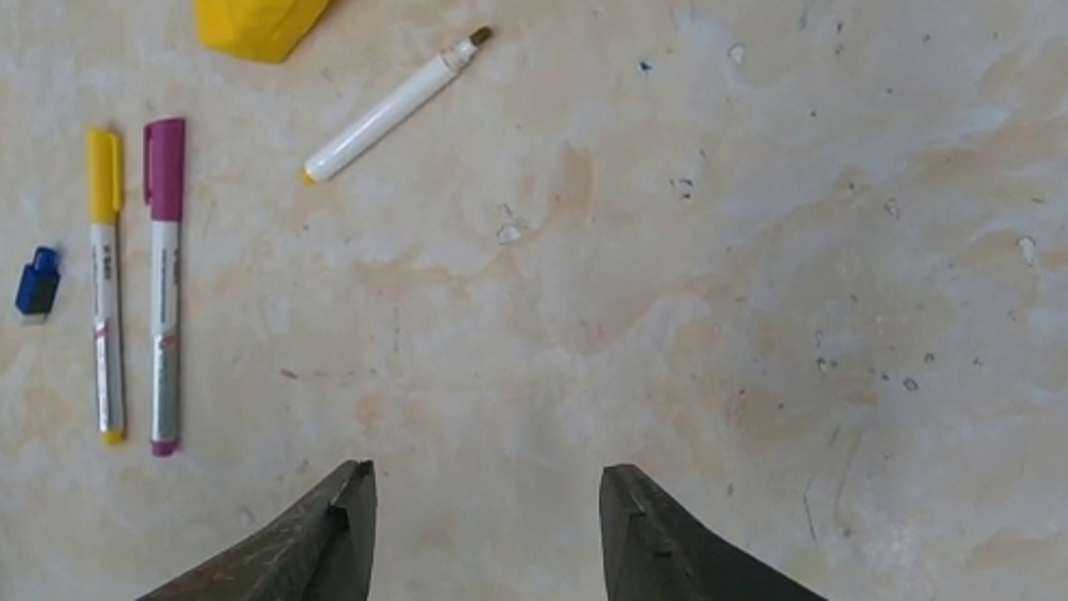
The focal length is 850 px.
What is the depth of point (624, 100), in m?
0.24
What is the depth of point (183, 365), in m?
0.36
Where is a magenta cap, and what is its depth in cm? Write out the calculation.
Location: (168, 131)
Endpoints: (163, 120), (163, 220)
Apparent size = 220 − 120 = 100 px
True size ≈ 3.9 cm
Distance from the camera = focal length × true size ÷ apparent size = 850 × 3.9 ÷ 100 = 33.1 cm
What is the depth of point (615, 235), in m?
0.24
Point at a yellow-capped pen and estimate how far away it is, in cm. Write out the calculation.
Location: (105, 146)
Endpoints: (103, 130), (115, 442)
Apparent size = √((115 − 103)² + (442 − 130)²) = 312 px
True size ≈ 13.8 cm
Distance from the camera = focal length × true size ÷ apparent size = 850 × 13.8 ÷ 312 = 37.6 cm
